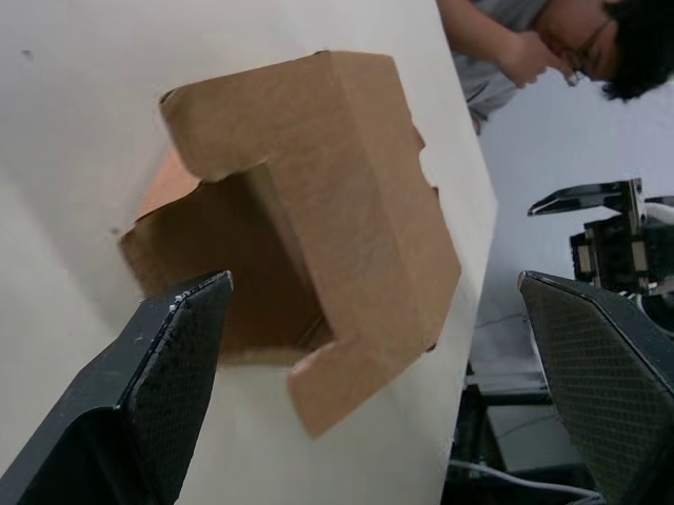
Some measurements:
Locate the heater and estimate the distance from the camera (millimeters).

I can't tell, because I don't see any heater.

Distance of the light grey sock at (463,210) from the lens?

I can't answer that: there isn't a light grey sock in the photo.

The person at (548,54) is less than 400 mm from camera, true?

nope

